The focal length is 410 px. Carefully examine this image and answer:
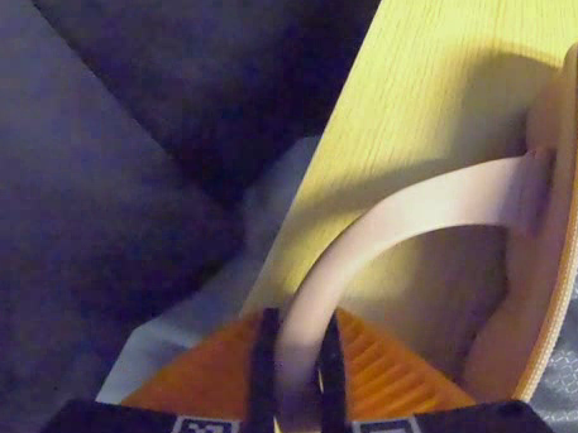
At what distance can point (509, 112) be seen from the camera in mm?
188

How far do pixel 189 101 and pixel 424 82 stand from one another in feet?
0.876

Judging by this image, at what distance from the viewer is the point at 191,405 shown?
0.293ft

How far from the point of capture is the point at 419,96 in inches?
7.57

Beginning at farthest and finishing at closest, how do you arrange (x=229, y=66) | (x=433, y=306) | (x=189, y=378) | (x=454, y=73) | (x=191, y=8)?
(x=229, y=66) > (x=191, y=8) > (x=454, y=73) > (x=433, y=306) > (x=189, y=378)

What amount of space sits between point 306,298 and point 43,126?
0.264m

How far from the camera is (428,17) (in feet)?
0.669

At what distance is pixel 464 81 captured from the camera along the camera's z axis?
194mm

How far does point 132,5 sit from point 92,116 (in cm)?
11.6

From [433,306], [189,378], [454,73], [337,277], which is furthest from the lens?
[454,73]

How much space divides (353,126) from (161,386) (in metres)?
0.153

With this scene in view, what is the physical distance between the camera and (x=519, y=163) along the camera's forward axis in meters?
0.131

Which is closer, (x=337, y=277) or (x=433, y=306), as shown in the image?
(x=337, y=277)

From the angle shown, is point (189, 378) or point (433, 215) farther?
point (433, 215)

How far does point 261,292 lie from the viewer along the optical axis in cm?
17.1

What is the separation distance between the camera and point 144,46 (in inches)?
12.54

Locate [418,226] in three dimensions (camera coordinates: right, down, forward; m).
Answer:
(0.042, 0.005, 0.128)

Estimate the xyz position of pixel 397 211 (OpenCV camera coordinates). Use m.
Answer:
(0.035, -0.001, 0.128)

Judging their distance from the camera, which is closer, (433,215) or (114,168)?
(433,215)

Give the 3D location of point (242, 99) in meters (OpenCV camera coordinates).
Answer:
(-0.054, -0.150, 0.438)

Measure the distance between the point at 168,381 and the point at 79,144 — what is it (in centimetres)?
27.3

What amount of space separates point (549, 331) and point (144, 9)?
378 mm

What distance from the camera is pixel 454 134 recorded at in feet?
0.612
